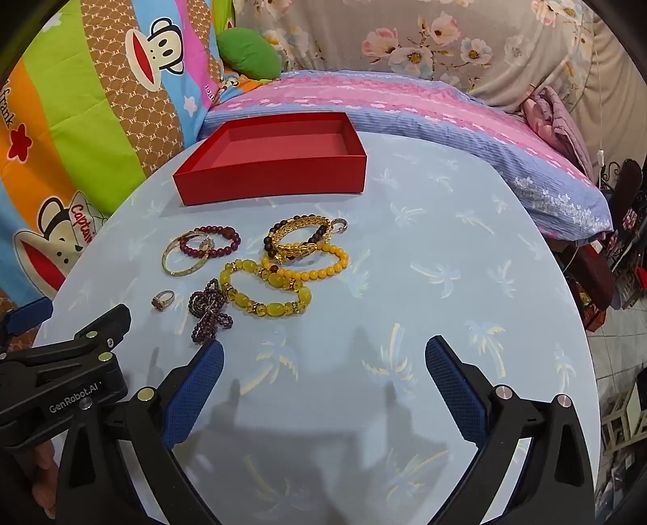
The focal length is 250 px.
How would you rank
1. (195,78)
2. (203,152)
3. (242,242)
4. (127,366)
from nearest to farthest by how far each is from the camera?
1. (127,366)
2. (242,242)
3. (203,152)
4. (195,78)

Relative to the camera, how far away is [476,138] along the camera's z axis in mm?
440

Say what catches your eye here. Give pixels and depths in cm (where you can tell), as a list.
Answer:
- gold bangle (177,268)
- round light-blue table (445,263): 22.5 cm
- empty red box (275,177): 27.4 cm
- dark purple bead string (210,311)
- dark red bead bracelet (232,248)
- red stone (163,300): 20.0 cm

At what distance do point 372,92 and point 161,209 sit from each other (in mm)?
734

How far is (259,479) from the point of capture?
0.11 metres

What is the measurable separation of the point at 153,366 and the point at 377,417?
0.17m

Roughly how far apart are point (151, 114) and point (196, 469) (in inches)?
22.43

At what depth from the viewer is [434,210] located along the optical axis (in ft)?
0.91

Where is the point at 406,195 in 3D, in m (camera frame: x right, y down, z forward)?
(0.105, -0.098, 0.299)

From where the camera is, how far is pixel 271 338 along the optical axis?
0.591ft

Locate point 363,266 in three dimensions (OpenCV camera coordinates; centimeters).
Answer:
(3.5, -0.5, 22.3)

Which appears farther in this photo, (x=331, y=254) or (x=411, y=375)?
(x=331, y=254)

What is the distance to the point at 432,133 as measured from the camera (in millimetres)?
458

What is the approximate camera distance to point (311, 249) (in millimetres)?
212

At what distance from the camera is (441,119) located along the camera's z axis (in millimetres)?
489

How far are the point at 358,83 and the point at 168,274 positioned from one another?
96.4 cm

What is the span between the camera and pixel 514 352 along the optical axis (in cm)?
16.0

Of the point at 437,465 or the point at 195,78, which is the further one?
the point at 195,78
